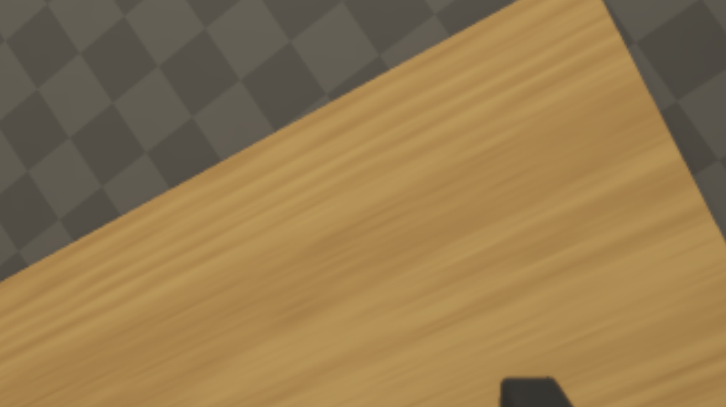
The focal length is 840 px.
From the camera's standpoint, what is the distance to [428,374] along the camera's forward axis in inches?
9.72

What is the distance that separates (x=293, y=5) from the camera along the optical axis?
24.7 cm

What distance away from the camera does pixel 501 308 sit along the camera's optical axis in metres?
0.24

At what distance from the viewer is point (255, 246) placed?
0.829ft

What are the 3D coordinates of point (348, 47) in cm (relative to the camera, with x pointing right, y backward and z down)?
(-0.4, -24.5, -4.5)

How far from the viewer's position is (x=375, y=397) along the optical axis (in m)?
0.25

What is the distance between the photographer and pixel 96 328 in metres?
0.26

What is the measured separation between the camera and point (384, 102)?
0.24m

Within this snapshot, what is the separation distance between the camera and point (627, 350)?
0.777 feet

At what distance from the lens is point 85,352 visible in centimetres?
26.6
